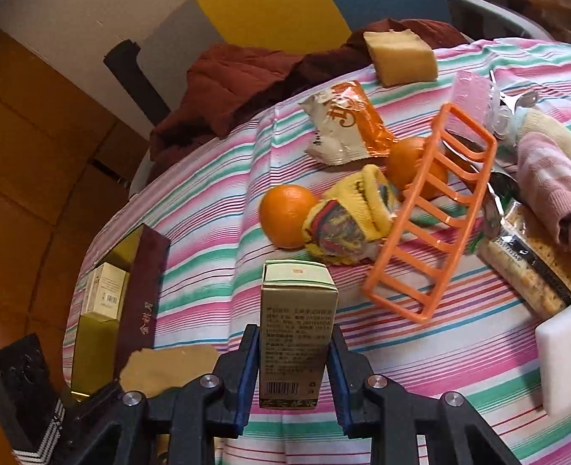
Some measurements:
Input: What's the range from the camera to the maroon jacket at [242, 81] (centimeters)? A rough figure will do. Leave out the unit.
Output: 38
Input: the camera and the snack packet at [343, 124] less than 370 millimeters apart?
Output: Yes.
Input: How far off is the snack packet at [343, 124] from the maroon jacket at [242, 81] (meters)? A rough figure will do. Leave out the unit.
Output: 0.26
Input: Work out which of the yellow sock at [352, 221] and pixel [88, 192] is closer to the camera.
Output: yellow sock at [352, 221]
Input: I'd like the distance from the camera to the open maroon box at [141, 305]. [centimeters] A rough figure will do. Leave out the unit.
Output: 28
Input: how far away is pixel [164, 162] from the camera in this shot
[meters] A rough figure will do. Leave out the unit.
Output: 0.53
